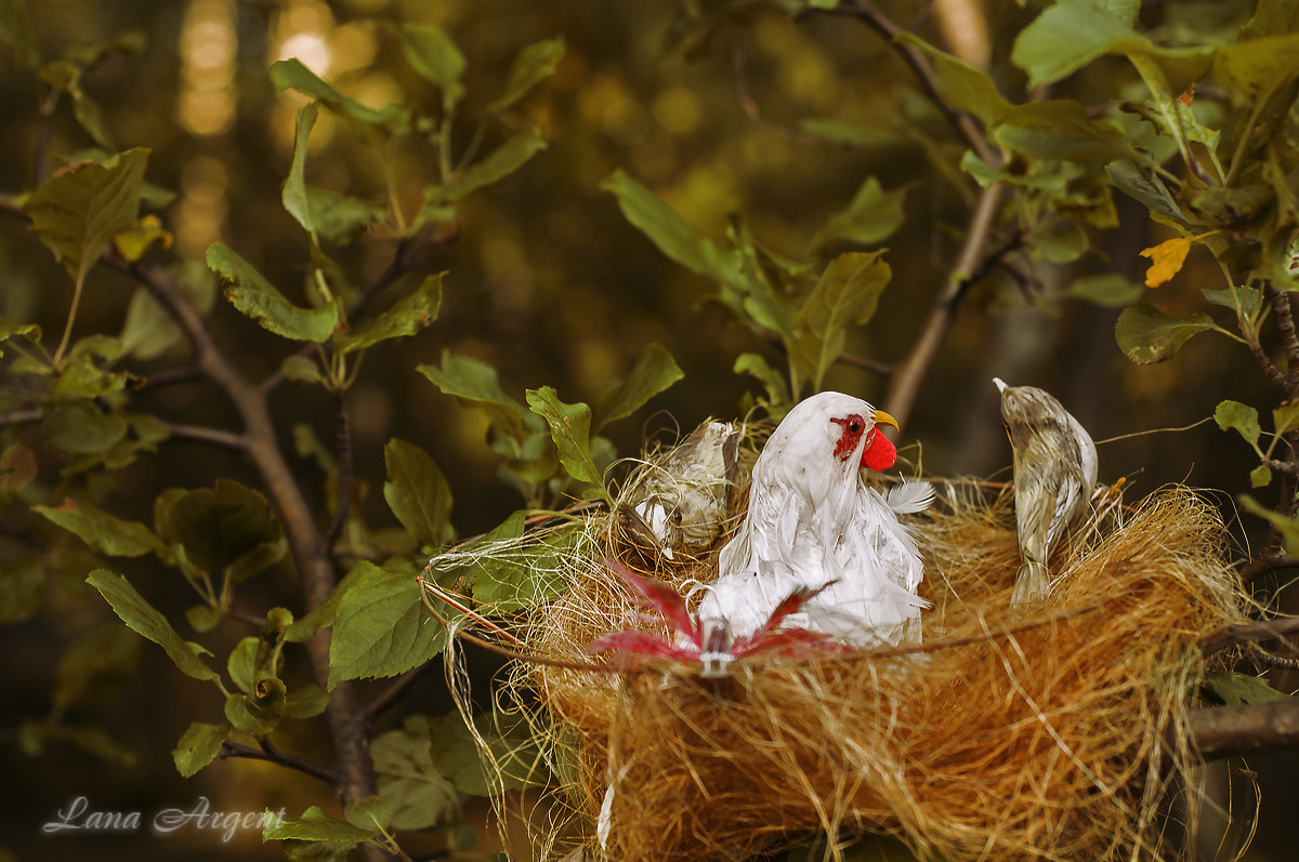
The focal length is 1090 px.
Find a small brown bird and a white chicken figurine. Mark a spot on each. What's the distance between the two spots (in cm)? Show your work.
Small brown bird: pixel (1045, 479), depth ≈ 46.3 cm
White chicken figurine: pixel (824, 532), depth ≈ 45.8 cm
Gap in the image plane ≈ 9.7 cm
Depth gap = 46.3 - 45.8 = 0.5 cm
Straight-line distance = √(gap in the image plane² + depth gap²) = √(9.7² + 0.5²) = 9.7 cm
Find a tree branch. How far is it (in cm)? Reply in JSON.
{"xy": [287, 513], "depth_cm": 58.8}
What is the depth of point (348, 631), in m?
0.451
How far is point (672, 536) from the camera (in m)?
0.486
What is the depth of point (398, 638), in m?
0.454
